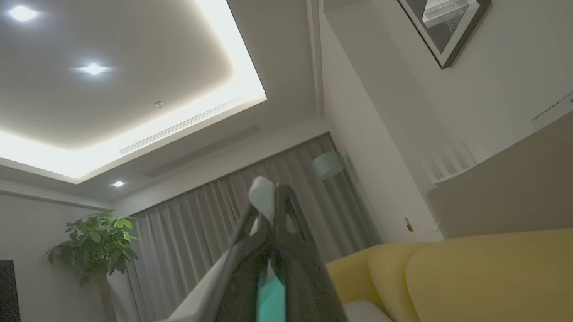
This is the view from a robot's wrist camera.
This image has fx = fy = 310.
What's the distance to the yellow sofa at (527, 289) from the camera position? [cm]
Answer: 51.7 cm
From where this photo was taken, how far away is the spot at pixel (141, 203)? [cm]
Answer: 386.4 cm
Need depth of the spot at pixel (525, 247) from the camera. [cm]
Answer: 61.3 cm
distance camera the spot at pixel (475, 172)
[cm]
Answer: 108.5 cm
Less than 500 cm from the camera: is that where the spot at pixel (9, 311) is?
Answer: yes
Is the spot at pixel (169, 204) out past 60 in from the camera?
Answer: yes
